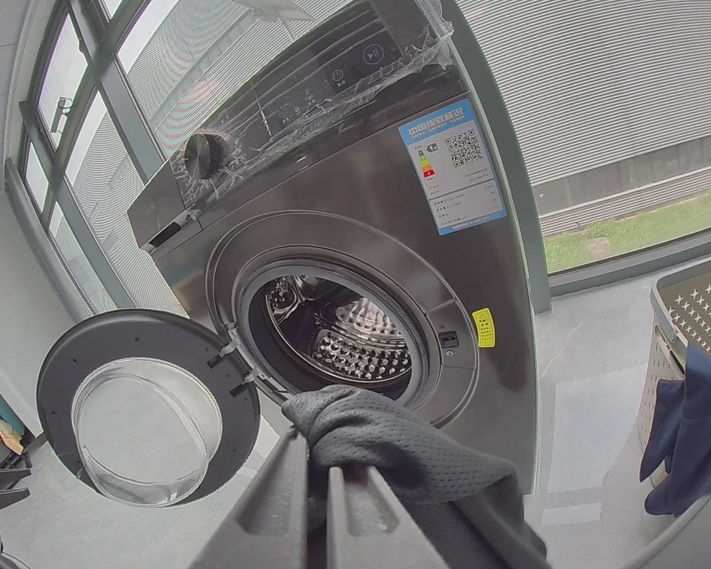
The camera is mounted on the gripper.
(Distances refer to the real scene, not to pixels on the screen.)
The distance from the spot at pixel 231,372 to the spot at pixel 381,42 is 551 millimeters.
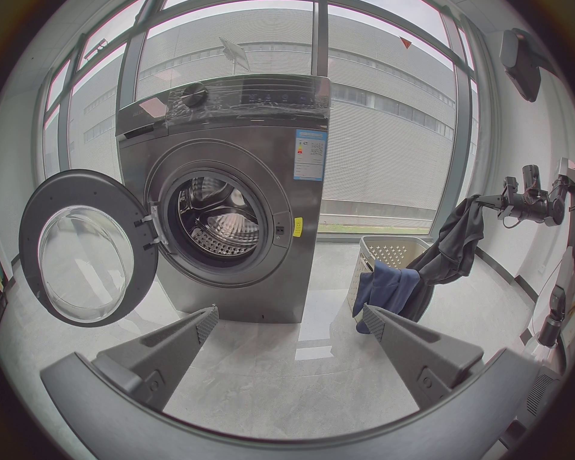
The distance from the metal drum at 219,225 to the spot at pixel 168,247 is 278 millimeters.
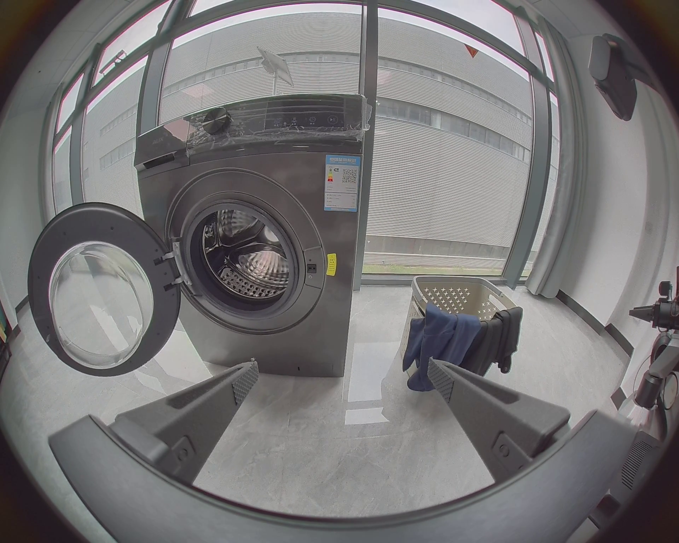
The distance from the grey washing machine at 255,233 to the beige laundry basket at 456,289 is 851 millimeters.
